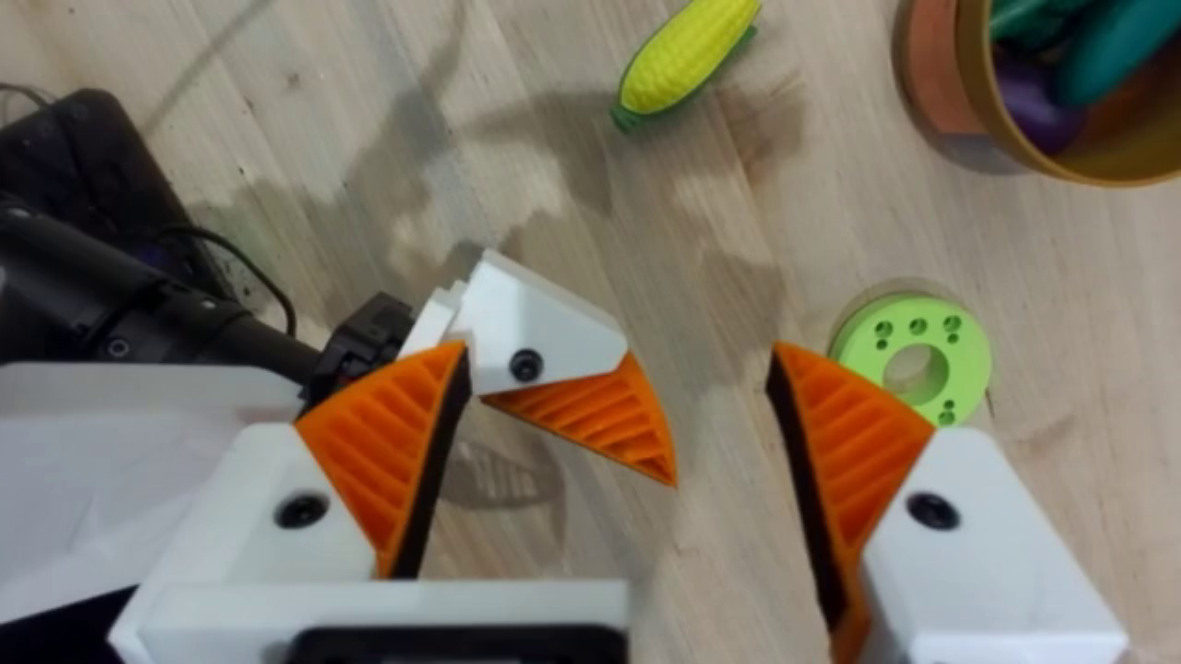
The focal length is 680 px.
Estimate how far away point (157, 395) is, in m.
0.160
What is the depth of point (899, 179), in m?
0.372
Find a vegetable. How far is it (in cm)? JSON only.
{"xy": [687, 52], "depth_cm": 32.4}
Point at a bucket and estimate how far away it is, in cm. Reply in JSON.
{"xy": [951, 93], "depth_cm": 29.8}
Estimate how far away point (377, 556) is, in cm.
11.1
